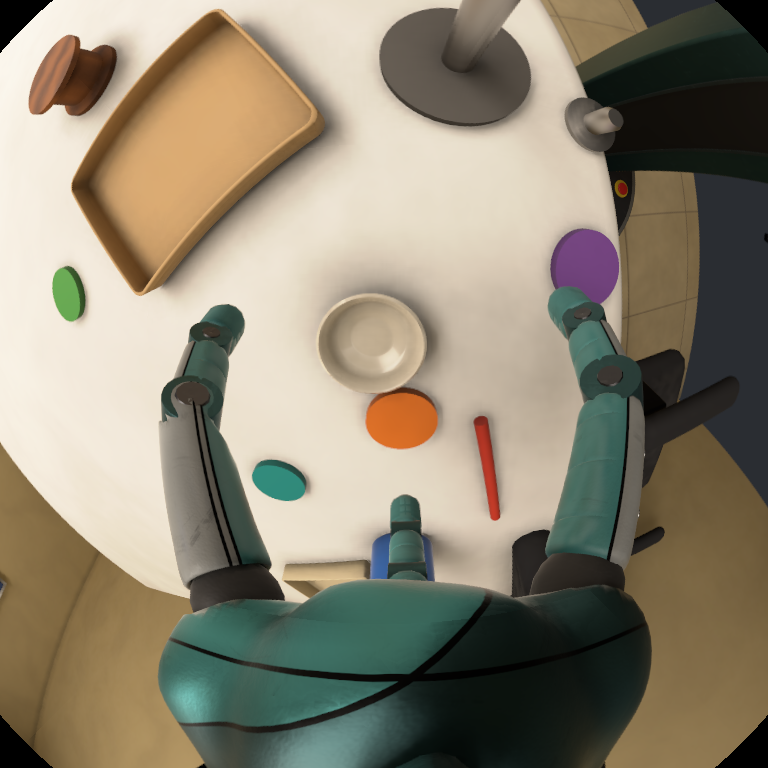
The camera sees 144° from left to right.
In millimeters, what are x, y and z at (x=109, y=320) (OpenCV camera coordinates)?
(-250, -58, 195)

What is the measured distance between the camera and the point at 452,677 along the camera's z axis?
0.053 feet

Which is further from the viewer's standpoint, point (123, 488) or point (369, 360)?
point (123, 488)

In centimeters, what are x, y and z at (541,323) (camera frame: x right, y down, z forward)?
(11.2, -4.3, 19.5)

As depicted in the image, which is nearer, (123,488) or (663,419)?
(663,419)

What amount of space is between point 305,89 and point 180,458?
0.657ft

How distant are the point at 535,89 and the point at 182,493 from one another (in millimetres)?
252

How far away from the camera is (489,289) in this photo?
18.5cm

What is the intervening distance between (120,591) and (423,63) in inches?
89.37

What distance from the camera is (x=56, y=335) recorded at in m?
0.20

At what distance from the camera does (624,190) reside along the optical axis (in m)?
0.49

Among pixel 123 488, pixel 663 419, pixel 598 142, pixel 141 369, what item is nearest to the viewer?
pixel 598 142

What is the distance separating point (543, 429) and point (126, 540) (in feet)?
2.79

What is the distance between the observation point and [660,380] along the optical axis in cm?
45.4

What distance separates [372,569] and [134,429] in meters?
0.32

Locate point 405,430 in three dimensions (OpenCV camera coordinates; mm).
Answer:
(17, 37, 238)

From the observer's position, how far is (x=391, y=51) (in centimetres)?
9.8

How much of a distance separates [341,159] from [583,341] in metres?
0.16

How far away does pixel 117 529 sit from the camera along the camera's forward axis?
1.456 feet

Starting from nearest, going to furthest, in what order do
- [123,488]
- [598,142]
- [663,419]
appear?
[598,142]
[663,419]
[123,488]

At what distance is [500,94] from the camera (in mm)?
110

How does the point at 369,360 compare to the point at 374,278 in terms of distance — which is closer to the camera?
the point at 374,278

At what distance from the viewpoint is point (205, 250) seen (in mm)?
171
